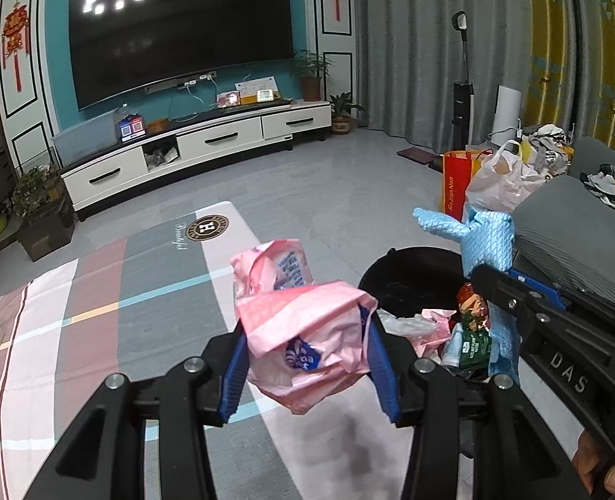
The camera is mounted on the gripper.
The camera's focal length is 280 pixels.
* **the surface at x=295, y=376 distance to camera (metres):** 0.100
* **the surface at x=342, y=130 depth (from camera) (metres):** 2.297
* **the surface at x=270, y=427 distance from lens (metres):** 0.219
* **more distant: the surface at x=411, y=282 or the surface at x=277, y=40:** surface at x=277, y=40
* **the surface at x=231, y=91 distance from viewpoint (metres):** 1.788
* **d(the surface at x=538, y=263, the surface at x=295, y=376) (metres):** 0.702
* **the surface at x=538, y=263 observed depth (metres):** 0.503
